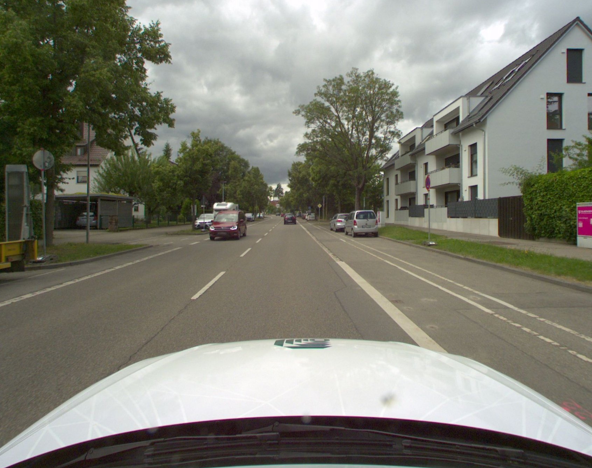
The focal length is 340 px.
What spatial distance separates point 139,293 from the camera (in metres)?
6.78

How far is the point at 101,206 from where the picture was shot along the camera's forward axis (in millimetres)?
25926

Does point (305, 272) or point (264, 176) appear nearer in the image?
point (305, 272)

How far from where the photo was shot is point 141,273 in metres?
9.23

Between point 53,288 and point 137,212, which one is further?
point 137,212

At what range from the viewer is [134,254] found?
13.4 meters

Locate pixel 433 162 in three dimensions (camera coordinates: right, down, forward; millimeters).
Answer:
(11941, -6179, 29152)

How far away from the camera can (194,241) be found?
63.8 feet

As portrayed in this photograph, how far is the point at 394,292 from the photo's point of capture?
6577 millimetres

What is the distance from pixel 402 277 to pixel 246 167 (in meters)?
57.3

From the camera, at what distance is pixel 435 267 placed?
9.25 meters

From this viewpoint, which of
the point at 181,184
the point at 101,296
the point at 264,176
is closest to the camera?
the point at 101,296

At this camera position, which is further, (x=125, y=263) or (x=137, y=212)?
(x=137, y=212)

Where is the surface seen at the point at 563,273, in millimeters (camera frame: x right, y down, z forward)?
(5845, 833, 7480)

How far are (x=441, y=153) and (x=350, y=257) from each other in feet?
66.2

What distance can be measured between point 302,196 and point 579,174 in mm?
66377

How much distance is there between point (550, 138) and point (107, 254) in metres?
25.5

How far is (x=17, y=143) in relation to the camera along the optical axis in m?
11.0

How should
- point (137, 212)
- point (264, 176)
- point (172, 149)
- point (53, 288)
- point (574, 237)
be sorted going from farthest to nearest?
1. point (264, 176)
2. point (172, 149)
3. point (137, 212)
4. point (574, 237)
5. point (53, 288)

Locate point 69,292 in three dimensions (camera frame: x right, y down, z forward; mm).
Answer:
(-4595, 1157, 6975)

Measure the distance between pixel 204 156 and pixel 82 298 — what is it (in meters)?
21.9

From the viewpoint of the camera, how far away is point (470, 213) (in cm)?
2111

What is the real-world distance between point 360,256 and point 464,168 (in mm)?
16367
